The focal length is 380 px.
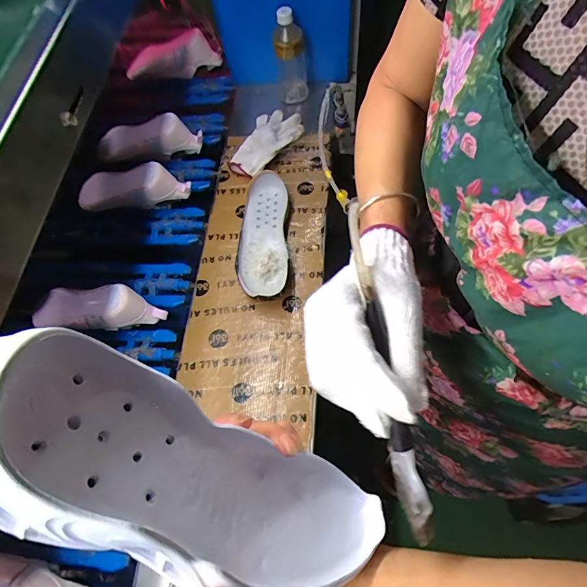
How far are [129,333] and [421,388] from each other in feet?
1.96

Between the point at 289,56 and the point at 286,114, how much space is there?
0.11 meters

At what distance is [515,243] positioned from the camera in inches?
7.55

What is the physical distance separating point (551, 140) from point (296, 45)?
70.0 cm

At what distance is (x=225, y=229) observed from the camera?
2.452 feet

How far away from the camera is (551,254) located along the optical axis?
0.578 ft

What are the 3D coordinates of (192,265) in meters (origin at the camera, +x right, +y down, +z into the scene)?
(-0.200, -0.055, 0.762)

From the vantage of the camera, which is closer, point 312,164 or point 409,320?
point 409,320

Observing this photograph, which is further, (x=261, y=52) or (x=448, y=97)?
(x=261, y=52)

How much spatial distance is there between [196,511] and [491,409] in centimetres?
28.0

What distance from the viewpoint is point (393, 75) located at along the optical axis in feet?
1.21

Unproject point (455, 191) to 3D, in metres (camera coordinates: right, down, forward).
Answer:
(0.096, -0.061, 0.228)

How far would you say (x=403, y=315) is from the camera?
10.30 inches

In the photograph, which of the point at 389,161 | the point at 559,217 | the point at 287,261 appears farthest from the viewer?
the point at 287,261

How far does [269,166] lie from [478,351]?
23.28 inches

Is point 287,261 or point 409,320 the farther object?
point 287,261

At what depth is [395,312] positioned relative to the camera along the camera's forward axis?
263 millimetres

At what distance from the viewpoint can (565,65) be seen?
0.547ft

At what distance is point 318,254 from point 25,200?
1.503ft

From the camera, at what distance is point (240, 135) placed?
82.2 cm

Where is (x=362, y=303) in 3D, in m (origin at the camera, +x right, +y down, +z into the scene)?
(0.046, 0.007, 0.259)

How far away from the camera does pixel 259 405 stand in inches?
23.90

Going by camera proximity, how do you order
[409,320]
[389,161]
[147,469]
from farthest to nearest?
[389,161]
[409,320]
[147,469]
